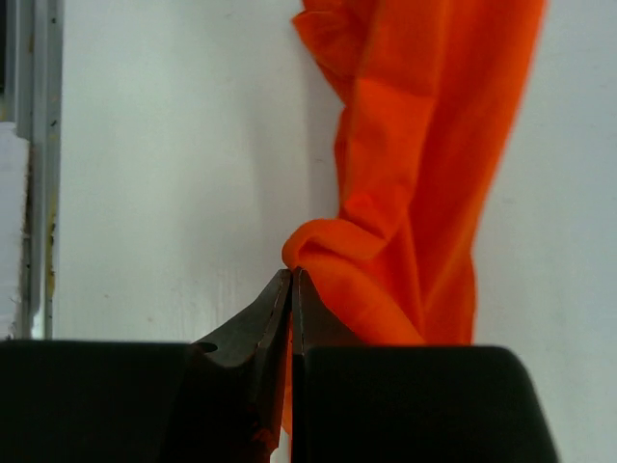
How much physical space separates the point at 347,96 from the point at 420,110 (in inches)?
2.40

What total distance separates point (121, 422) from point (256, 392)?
0.085 feet

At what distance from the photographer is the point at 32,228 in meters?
0.283

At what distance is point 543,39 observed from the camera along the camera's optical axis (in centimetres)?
30.0

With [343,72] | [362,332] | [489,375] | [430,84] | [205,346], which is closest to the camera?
[489,375]

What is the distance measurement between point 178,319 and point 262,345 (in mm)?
224

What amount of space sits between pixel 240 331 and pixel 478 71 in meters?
0.259

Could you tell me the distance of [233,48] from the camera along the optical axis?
29.7 cm

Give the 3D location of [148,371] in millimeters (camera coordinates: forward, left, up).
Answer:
(31, 13, -11)

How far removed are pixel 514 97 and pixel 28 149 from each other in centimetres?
36.3

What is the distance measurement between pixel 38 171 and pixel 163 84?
117 mm

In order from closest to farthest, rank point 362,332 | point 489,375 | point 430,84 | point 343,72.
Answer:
point 489,375 → point 362,332 → point 430,84 → point 343,72

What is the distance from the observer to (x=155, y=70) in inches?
11.62

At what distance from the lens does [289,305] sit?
112 millimetres

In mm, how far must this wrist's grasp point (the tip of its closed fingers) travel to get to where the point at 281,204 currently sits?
145

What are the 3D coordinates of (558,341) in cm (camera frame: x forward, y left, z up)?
(27.9, -18.7, -7.8)

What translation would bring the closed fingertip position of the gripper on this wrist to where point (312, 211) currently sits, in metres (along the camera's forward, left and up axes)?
(0.137, -0.009, 0.036)

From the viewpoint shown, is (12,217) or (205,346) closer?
(205,346)

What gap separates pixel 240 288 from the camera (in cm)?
28.1

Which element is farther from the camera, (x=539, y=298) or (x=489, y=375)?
(x=539, y=298)

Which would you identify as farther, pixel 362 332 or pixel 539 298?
pixel 539 298

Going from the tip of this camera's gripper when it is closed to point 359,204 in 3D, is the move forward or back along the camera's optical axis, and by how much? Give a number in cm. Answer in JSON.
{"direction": "forward", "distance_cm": 9.9}

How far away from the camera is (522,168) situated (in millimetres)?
290

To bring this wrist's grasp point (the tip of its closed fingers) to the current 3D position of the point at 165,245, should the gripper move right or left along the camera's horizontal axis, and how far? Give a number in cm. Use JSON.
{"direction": "left", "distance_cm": 10.2}

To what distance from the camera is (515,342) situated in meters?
0.279

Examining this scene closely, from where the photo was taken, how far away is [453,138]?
0.869 ft

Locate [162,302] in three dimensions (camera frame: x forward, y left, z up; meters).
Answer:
(0.280, 0.109, -0.048)
